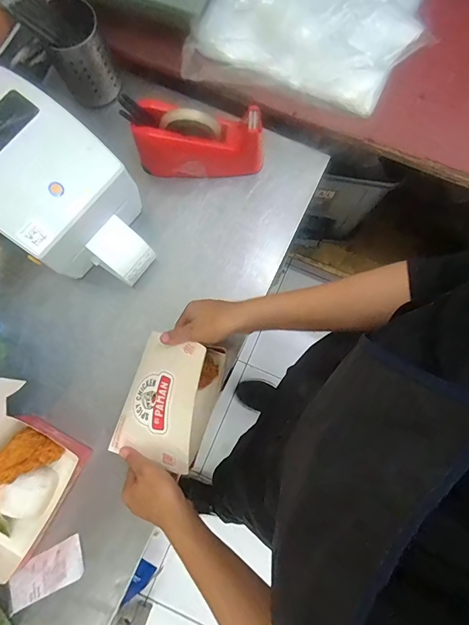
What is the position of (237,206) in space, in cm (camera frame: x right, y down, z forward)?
(0.5, -18.0, 64.1)

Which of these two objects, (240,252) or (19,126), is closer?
(19,126)

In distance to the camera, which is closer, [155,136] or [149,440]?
[149,440]

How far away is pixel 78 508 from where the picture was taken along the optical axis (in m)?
0.543

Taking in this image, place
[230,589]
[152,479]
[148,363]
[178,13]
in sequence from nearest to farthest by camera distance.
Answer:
[230,589], [152,479], [148,363], [178,13]

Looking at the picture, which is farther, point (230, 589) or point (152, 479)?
point (152, 479)

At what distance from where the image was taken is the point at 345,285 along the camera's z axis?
1.360 feet

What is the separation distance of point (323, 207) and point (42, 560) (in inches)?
38.38

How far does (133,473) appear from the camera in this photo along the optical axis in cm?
46.1

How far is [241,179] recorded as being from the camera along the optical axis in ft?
2.119

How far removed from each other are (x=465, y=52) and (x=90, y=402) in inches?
33.04

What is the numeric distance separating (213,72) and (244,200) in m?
0.218

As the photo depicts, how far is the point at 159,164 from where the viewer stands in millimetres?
621

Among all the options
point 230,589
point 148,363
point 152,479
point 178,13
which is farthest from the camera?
point 178,13

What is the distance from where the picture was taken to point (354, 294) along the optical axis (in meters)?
0.408

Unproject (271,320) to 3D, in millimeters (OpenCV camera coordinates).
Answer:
(44, 10, 440)

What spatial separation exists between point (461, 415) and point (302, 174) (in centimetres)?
54.5

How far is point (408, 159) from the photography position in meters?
0.626

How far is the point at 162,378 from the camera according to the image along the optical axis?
0.488 metres

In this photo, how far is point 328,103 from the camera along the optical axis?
62.0 cm

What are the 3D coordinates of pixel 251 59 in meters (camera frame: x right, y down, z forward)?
(0.027, -0.411, 0.616)

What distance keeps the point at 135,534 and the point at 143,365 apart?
0.840 feet
